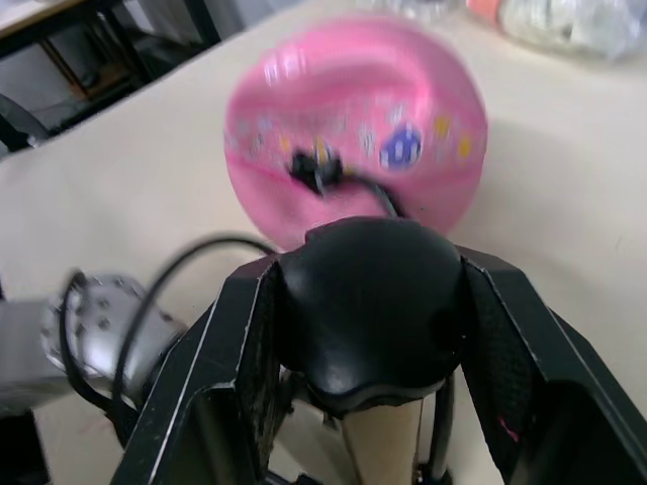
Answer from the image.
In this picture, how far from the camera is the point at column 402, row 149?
0.211 m
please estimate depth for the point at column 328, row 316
0.074 m
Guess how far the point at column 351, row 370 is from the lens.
0.069 m
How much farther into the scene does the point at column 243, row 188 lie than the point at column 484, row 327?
0.197 m
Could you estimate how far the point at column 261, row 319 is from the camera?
0.072 m
